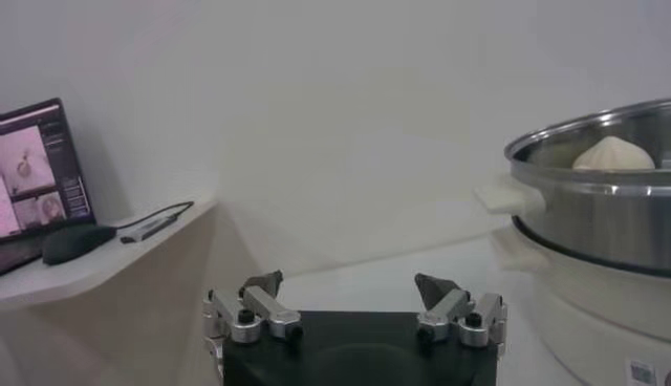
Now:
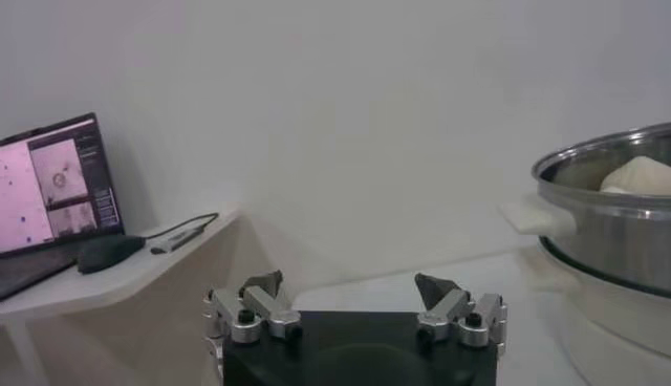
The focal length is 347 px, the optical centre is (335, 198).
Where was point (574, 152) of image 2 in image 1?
[546, 134]
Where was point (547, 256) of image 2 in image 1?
[519, 236]
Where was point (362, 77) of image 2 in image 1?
[338, 60]
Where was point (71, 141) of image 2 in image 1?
[35, 128]
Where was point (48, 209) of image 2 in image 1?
[13, 199]
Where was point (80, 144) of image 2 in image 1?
[44, 131]
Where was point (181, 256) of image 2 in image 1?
[153, 245]
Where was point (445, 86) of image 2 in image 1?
[422, 69]
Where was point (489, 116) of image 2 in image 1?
[466, 100]
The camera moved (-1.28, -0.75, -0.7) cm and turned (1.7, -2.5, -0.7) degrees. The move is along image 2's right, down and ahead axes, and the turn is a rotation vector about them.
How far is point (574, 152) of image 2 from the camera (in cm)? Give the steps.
In image 1: (546, 134)
Lens distortion: small
Corrected for the turn = (546, 134) rotated by (-1.7, 2.5, 0.7) degrees = (567, 146)
Disparity in x = 567 - 574 = -7 px, too small to triangulate
Estimated depth ≈ 40.8 cm
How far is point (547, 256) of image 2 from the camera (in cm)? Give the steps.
In image 1: (519, 236)
Lens distortion: small
Corrected for the turn = (519, 236) rotated by (-1.7, 2.5, 0.7) degrees = (539, 250)
Disparity in x = 539 - 547 = -8 px, too small to triangulate
Estimated depth ≈ 33.5 cm
